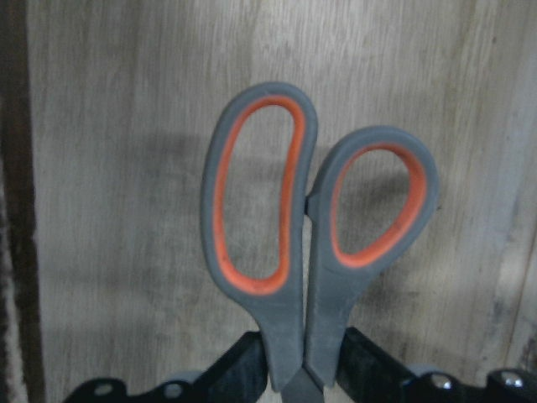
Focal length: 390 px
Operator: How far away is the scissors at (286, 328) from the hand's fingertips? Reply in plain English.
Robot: I'd put it at 28 mm.
